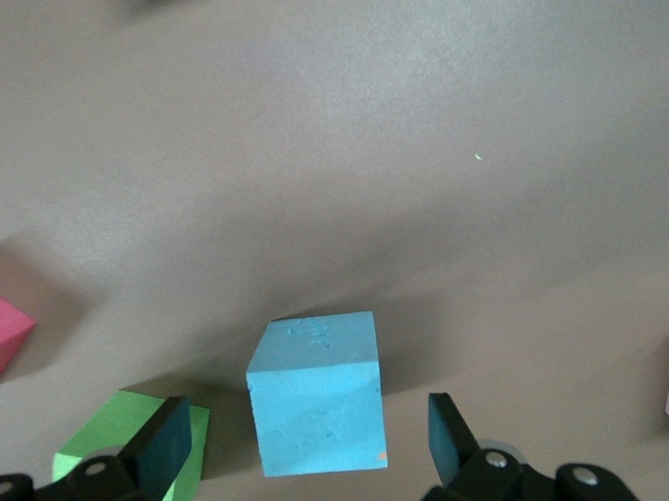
| required vertical end effector shift to the red block at (17,324), wrist frame | 0.009 m up |
| fingers to the red block at (17,324) forward along the gripper's pointing direction | 0.076 m |
| fingertips → the blue block at (312,375) | 0.020 m |
| hand lateral shift for the red block at (17,324) | 0.177 m to the left |
| the green block at (127,411) forward separation from the jaw tips along the tool axis | 0.071 m |
| left or right from the fingertips to the green block at (127,411) | left |
